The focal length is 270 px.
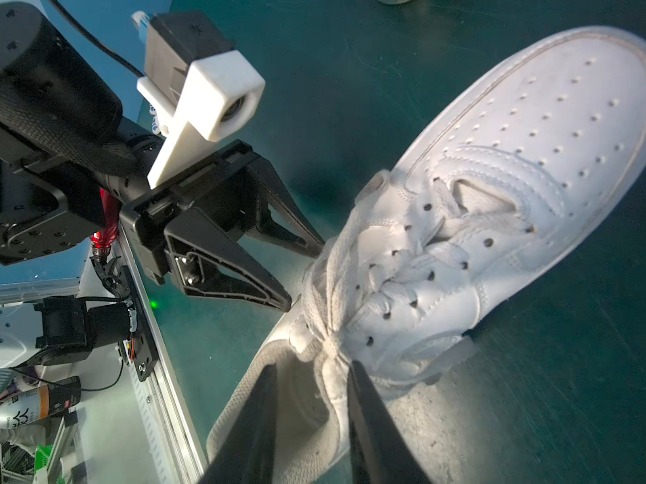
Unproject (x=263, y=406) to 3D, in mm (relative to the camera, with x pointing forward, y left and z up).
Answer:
(75, 16, -41)

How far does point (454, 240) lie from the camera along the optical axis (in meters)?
0.12

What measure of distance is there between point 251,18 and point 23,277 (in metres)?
0.77

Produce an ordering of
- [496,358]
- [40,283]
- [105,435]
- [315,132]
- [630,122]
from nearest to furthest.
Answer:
[630,122]
[496,358]
[315,132]
[105,435]
[40,283]

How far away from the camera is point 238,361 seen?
0.33 m

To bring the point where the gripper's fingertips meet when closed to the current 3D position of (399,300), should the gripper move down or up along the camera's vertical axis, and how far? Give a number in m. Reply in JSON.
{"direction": "up", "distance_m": 0.021}

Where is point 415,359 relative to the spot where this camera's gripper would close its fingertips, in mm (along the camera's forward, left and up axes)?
(33, -48, -6)

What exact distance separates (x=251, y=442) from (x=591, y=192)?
14.3cm

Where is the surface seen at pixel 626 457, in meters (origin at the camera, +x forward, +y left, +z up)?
(0.150, -0.148, -0.098)

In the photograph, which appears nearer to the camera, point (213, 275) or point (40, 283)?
point (213, 275)

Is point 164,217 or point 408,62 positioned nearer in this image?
point 164,217

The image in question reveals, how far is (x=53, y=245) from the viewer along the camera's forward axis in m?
0.19

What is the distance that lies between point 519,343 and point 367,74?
0.678ft

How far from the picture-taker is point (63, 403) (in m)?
0.66

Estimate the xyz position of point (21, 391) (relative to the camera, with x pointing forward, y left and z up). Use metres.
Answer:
(0.631, 0.715, -0.330)

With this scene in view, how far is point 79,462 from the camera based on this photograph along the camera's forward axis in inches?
27.06

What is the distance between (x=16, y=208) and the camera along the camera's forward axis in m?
0.17

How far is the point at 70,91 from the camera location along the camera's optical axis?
0.433 feet

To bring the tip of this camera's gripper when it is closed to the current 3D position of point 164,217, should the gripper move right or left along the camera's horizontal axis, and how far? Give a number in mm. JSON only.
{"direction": "left", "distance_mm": 86}

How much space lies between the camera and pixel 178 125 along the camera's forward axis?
125 millimetres

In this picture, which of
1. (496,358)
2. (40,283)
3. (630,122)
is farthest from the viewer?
(40,283)

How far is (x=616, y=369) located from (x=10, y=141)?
13.26 inches

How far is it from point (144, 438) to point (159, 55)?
1.912ft

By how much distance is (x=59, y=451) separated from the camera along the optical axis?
28.91 inches

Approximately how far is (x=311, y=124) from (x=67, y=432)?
994 millimetres

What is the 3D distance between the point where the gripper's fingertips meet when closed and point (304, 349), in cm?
3.4

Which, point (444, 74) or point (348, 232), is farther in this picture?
point (444, 74)
